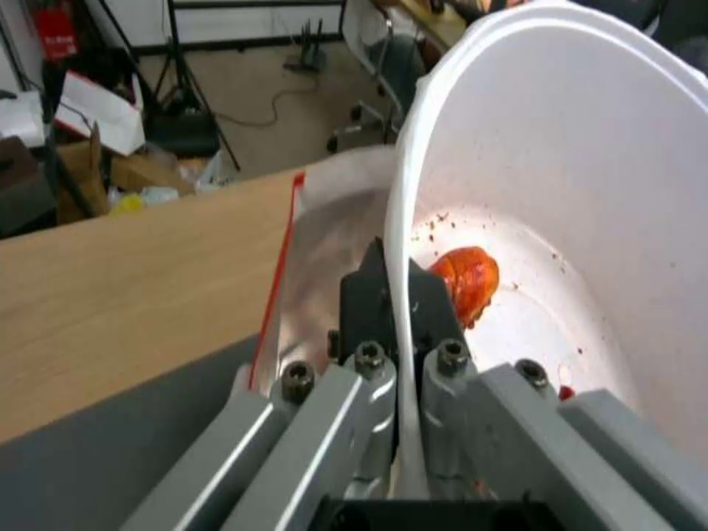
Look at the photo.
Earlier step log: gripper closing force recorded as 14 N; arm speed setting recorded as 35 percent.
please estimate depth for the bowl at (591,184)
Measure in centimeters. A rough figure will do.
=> 22 centimetres
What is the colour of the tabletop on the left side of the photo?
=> Light brown
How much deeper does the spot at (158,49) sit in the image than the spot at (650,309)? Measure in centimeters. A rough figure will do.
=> 208 centimetres
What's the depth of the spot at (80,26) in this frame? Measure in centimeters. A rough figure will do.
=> 200 centimetres
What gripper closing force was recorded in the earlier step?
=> 14 N
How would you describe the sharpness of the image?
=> Slightly soft, with limited fine detail
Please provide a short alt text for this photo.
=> A grey gripper grasps the rim of a white container with a reddish-orange item inside, beside a table in a cluttered room.
